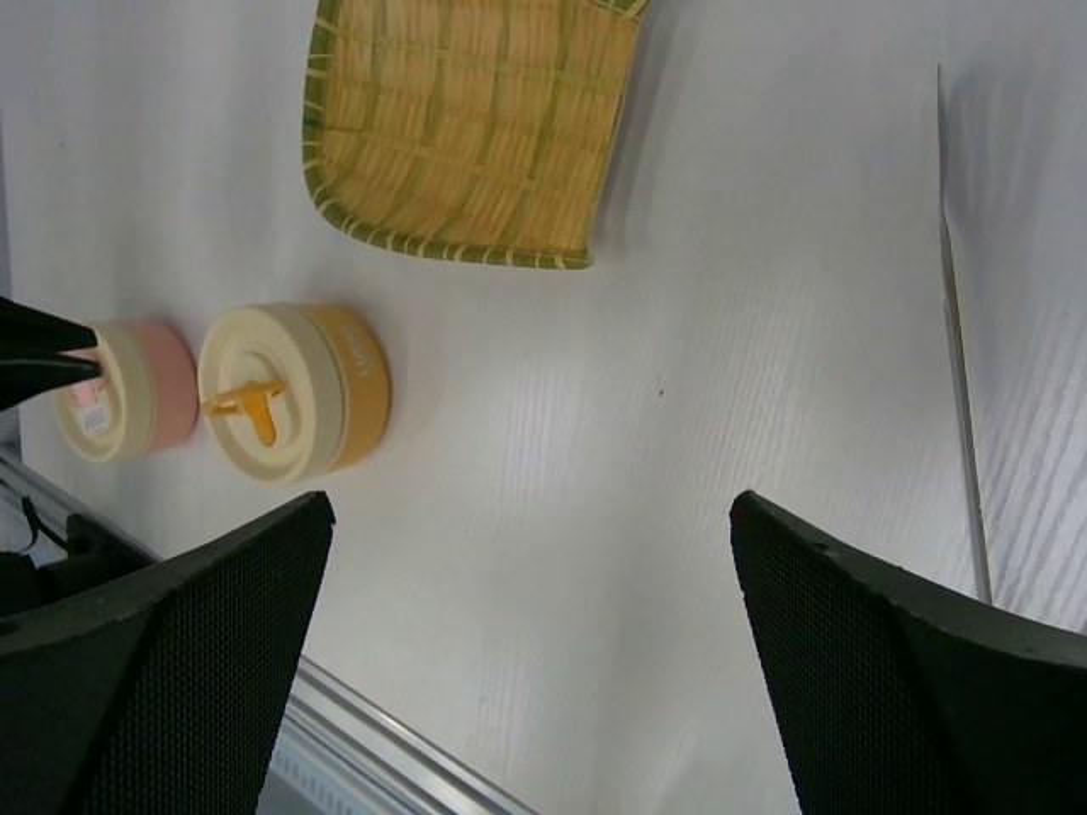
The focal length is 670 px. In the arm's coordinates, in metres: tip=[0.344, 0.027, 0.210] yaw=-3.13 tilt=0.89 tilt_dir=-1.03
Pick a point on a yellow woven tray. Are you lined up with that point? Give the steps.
Yellow woven tray: pixel (459, 123)
Spot straight below the gripper: (750, 408)
Error right in the image ~ -0.166 m
Error up in the image ~ 0.150 m
Image right, in the arm's axes = (cos(yaw), sin(yaw)) = (cos(-3.13), sin(-3.13)) = (-1.000, -0.012)
Image up, in the arm's axes = (-sin(yaw), cos(yaw)) = (0.012, -1.000)
Move = error right * image right + error up * image up = -0.166 * (-1.000, -0.012) + 0.150 * (0.012, -1.000) = (0.168, -0.148) m
Target = tip + move = (0.344, 0.027) + (0.168, -0.148) = (0.512, -0.121) m
Length of the move = sqrt(0.168**2 + (-0.148)**2) = 0.224 m
Lined up (within 0.02 m)? 0.224 >= 0.02, so no
